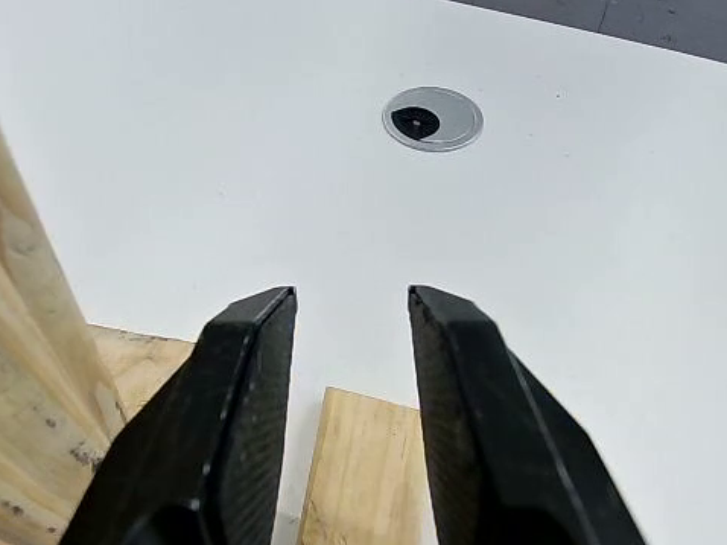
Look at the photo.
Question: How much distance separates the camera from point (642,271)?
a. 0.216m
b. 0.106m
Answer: a

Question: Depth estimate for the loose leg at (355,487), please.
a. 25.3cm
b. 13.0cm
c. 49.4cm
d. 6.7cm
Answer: b

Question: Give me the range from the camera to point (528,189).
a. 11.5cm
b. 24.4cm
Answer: b

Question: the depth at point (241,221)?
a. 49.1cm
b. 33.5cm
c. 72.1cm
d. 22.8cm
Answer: d

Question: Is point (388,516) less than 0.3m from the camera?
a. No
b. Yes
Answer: b

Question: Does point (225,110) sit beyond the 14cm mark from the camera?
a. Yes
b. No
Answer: a

